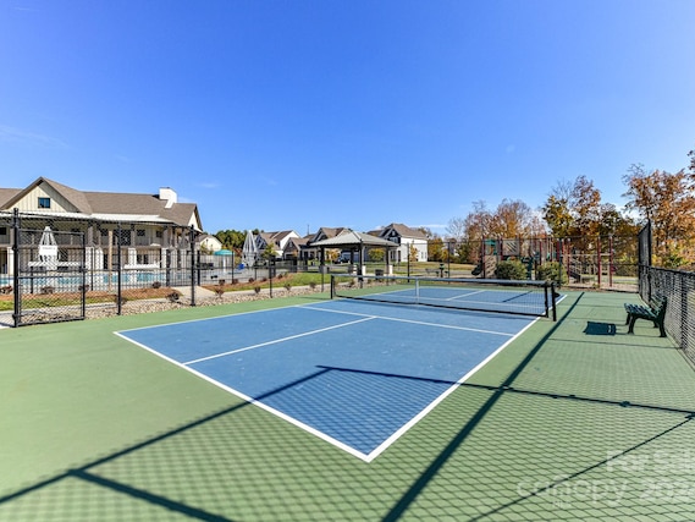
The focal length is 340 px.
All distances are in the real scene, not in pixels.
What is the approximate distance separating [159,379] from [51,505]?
107 inches

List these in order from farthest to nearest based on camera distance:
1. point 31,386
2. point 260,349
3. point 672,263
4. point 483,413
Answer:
point 672,263, point 260,349, point 31,386, point 483,413

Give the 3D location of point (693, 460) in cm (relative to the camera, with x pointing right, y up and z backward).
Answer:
(301, -173, -302)

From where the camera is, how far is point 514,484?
271cm

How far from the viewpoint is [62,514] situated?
2.39 meters

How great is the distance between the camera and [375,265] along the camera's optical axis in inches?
1410

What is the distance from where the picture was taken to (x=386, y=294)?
1666 centimetres

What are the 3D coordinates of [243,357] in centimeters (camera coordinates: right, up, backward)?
(-190, -177, -623)

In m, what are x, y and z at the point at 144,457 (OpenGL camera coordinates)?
(-1.82, -1.77, -3.04)

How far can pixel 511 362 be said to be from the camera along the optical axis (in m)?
5.94

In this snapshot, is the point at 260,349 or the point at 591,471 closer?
the point at 591,471

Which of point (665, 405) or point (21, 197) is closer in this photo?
point (665, 405)

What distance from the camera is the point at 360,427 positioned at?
12.0 ft

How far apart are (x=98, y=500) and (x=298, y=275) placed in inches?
989

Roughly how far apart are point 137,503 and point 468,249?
42.4m

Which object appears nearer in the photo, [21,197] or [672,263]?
[672,263]

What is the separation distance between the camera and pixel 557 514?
2402 mm

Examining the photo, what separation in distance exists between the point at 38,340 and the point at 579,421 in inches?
400

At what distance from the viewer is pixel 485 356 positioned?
631 centimetres

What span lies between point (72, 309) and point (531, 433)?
13.8 metres

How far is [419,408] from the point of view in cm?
408

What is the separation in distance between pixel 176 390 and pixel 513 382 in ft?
15.7

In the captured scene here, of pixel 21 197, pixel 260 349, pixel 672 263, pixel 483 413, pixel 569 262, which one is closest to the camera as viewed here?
pixel 483 413
